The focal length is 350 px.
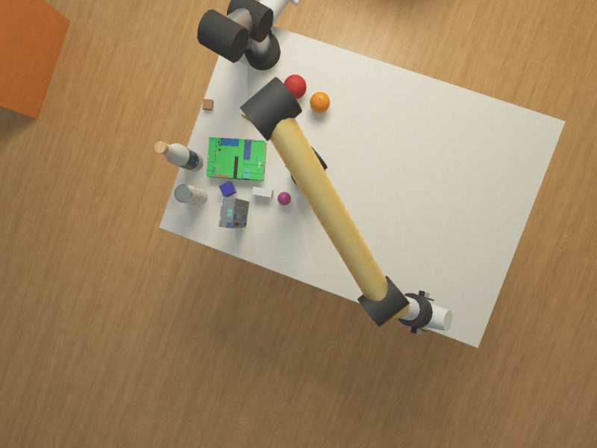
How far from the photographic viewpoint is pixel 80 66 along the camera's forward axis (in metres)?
1.83

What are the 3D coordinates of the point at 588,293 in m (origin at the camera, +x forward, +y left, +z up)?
(1.653, -1.373, -0.330)

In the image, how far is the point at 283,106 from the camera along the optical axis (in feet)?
2.07

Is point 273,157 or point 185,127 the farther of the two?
point 185,127

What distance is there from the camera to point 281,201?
105.3 cm

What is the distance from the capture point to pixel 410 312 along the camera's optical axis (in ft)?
2.78

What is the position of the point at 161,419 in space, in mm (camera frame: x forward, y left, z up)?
(1817, 713, -1016)

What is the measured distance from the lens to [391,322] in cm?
172.4

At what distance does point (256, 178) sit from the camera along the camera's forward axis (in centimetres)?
106.4

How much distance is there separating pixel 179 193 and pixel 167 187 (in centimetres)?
90.0

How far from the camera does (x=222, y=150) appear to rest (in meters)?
1.07

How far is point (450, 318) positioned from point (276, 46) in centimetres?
93.2

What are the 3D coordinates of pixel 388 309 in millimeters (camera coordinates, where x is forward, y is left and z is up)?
(770, -198, -189)

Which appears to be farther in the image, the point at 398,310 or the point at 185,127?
the point at 185,127

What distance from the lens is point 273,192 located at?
1.09 meters

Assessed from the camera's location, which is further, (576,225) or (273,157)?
(576,225)

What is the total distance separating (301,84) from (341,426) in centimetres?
161.1

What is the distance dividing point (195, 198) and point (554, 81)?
175.5cm

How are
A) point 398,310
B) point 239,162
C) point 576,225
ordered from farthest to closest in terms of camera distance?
point 576,225 > point 239,162 > point 398,310

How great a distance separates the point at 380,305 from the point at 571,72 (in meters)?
1.68

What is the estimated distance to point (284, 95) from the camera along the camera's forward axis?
0.63m

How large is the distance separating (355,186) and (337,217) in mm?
392

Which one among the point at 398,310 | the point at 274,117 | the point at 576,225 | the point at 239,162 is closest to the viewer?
the point at 274,117
